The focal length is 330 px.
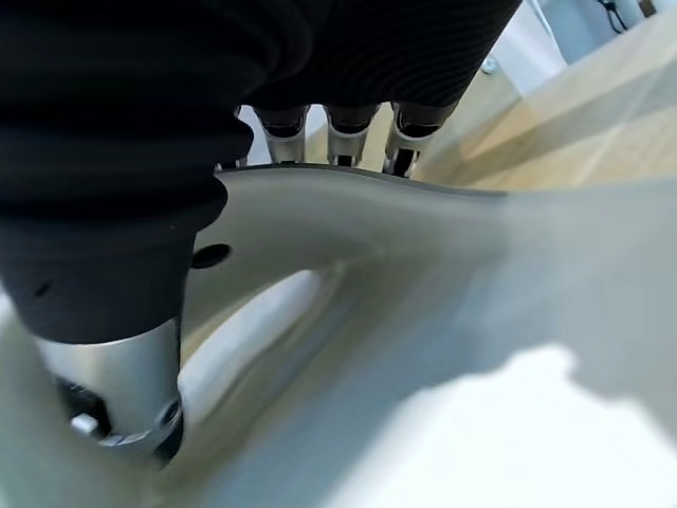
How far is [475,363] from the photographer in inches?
4.24

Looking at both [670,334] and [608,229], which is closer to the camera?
[670,334]

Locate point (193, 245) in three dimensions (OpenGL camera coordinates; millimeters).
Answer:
(-24, 5, -62)

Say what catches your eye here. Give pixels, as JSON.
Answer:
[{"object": "slipper", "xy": [424, 316]}]

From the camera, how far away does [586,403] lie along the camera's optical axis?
0.300 feet

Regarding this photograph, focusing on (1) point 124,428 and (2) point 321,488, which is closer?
(1) point 124,428

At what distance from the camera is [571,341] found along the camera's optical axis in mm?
105

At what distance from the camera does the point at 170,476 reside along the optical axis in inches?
4.88

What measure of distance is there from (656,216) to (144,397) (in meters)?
0.177

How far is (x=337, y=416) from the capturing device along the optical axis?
11.6cm

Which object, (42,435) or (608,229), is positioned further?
(608,229)

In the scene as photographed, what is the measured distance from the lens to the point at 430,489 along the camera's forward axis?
0.295 feet

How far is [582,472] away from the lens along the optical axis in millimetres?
80

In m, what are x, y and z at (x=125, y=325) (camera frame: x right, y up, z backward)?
(-0.037, -0.010, -0.062)

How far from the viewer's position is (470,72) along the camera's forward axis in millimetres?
77

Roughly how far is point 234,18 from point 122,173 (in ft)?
0.083
